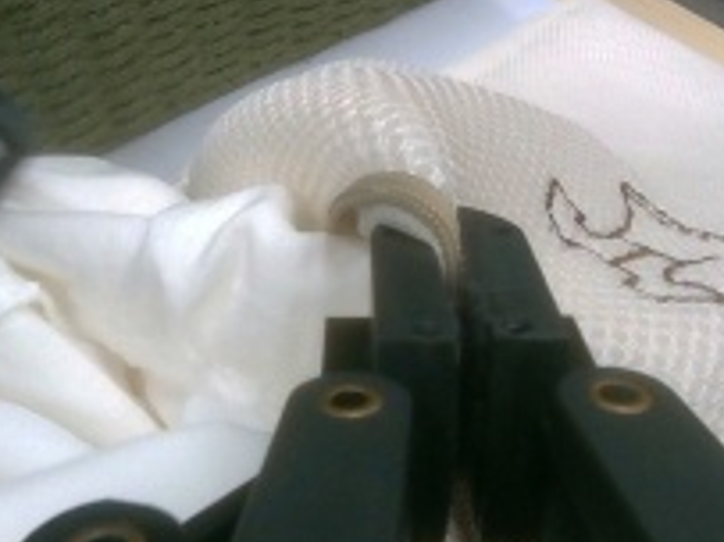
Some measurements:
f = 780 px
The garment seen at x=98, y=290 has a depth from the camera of seventeen centimetres.
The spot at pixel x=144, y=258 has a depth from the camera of seventeen centimetres.
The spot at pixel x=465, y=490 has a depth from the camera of nine centimetres.
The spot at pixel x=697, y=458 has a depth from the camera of seven centimetres.
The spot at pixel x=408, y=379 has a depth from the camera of eight centimetres.
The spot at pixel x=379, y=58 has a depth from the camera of forty centimetres.
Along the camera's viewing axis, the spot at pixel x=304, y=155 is seventeen centimetres out.
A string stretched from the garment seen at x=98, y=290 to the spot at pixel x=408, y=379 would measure eleven centimetres.
